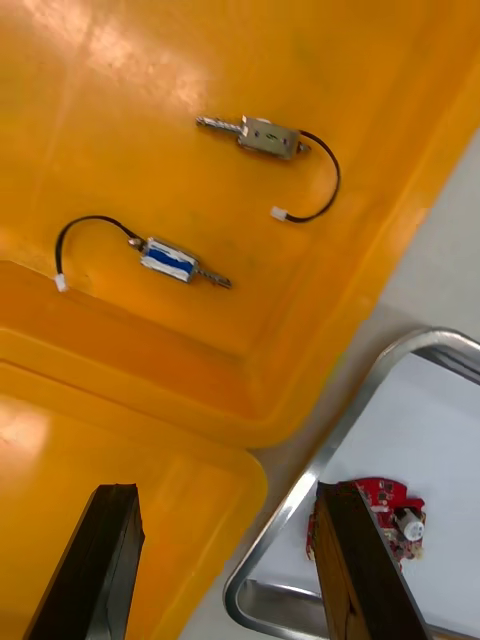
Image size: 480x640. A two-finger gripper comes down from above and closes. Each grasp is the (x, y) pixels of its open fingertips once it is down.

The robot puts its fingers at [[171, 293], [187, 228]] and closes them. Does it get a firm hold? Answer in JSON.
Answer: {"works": true}

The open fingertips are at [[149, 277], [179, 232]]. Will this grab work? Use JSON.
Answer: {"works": true}

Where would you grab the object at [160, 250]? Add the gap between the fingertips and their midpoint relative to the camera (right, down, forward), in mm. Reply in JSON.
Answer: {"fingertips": [[168, 293], [196, 234]], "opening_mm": 38, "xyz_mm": [-28, -26, 226]}

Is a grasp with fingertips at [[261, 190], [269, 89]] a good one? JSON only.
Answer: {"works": true}

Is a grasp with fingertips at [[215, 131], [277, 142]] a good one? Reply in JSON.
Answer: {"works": false, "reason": "too_narrow"}

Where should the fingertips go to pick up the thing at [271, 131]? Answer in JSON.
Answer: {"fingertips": [[237, 169], [254, 98]]}

